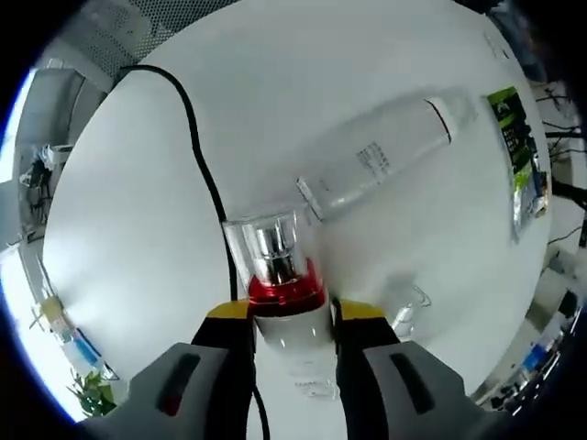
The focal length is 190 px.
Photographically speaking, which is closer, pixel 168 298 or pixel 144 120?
pixel 144 120

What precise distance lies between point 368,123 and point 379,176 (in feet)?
0.10

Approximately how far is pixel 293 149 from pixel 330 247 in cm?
5.9

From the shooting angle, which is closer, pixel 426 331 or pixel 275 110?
pixel 275 110

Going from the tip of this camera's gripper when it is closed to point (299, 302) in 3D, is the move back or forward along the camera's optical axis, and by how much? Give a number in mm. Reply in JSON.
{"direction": "back", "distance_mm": 46}

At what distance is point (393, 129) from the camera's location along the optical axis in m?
0.09

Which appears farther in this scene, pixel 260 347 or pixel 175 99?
pixel 260 347

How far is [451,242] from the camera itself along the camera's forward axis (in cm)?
10.6

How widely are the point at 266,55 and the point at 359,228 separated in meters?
0.12

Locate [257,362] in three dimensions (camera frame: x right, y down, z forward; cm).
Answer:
(-3.4, 13.2, 13.6)

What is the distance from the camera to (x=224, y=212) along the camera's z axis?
0.11 meters

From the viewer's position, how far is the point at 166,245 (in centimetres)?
11.6

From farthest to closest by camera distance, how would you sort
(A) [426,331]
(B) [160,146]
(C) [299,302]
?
(A) [426,331] → (B) [160,146] → (C) [299,302]

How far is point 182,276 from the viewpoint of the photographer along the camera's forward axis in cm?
12.1

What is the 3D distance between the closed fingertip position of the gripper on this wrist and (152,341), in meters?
0.20

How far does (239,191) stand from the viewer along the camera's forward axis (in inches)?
4.18

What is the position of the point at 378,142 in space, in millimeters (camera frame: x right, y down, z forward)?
(47, -41, 96)

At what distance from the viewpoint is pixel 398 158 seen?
9.7cm

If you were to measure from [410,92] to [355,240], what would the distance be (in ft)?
0.34

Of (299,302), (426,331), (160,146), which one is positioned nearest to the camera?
(299,302)

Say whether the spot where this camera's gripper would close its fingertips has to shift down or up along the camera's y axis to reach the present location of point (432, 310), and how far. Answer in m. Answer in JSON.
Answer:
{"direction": "down", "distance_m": 0.023}

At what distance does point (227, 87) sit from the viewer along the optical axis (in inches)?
3.68

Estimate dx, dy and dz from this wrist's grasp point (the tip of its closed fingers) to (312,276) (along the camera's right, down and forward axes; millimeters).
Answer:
(-3, -27, -39)

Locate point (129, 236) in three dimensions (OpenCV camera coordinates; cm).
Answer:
(-13.8, 1.7, 11.8)

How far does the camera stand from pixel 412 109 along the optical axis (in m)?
0.09

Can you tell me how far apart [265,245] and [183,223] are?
2.63 inches

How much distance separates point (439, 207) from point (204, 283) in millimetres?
168
